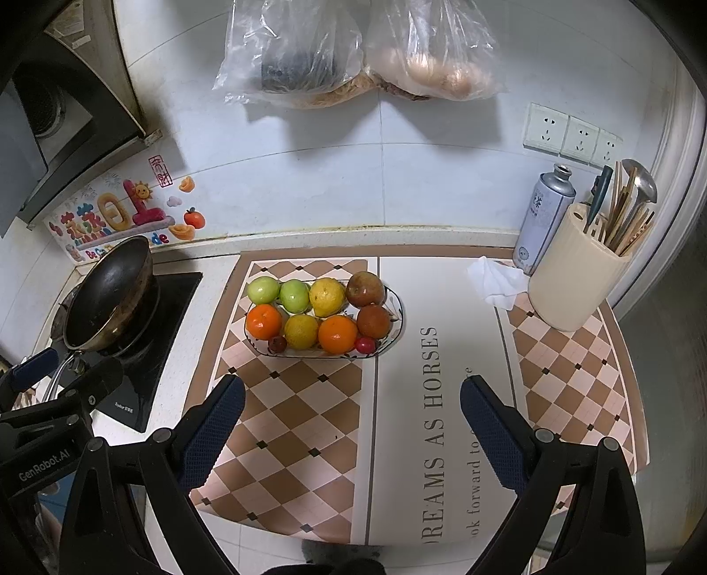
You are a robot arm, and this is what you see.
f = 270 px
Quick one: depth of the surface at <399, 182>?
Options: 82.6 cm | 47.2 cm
47.2 cm
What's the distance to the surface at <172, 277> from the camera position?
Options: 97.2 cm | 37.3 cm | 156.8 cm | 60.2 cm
60.2 cm
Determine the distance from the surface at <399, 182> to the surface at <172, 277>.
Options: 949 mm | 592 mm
592 mm
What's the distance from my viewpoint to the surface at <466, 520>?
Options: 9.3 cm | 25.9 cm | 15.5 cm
25.9 cm
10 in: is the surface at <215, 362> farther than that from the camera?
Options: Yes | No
Yes
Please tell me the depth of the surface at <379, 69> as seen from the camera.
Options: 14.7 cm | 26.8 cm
26.8 cm
